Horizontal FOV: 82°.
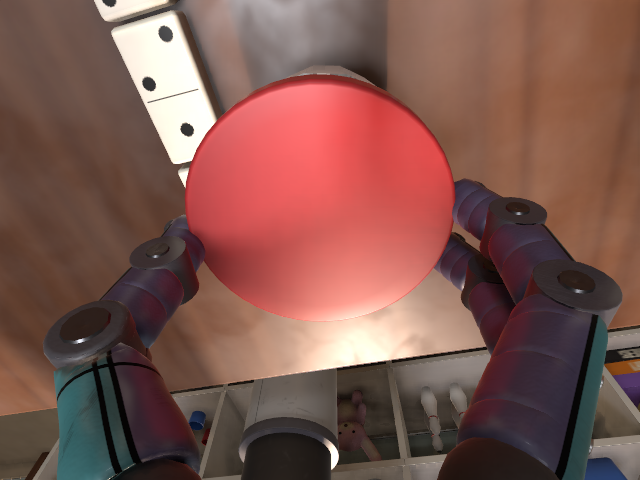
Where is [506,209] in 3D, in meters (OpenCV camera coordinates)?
(0.037, -0.006, 0.073)

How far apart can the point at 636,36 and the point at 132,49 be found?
184 mm

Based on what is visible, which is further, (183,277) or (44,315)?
(44,315)

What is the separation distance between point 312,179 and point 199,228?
0.099 ft

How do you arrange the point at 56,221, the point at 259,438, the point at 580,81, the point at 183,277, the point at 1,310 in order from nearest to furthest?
1. the point at 183,277
2. the point at 580,81
3. the point at 56,221
4. the point at 1,310
5. the point at 259,438

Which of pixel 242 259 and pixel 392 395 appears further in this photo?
pixel 392 395

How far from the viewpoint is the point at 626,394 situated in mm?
1097

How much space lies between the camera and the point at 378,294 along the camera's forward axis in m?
0.10

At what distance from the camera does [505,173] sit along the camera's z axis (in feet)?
0.54

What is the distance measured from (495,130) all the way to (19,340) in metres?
0.30

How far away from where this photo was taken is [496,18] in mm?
133

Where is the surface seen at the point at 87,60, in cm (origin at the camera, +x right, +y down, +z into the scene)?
(-9.2, -7.1, 14.4)

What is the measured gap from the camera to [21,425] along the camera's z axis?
1.63 meters

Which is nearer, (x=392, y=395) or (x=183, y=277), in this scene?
(x=183, y=277)

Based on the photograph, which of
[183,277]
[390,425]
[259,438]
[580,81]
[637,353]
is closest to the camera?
[183,277]

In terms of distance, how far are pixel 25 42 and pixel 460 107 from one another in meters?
0.17

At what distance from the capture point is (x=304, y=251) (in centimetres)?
9.1

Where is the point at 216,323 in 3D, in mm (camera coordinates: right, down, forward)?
(-62, 50, 220)

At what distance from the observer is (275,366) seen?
0.24 m

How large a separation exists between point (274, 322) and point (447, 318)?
0.10 metres

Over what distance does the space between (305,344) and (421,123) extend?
180mm

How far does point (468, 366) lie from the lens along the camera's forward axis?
4.103 feet

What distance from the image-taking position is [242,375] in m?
0.25
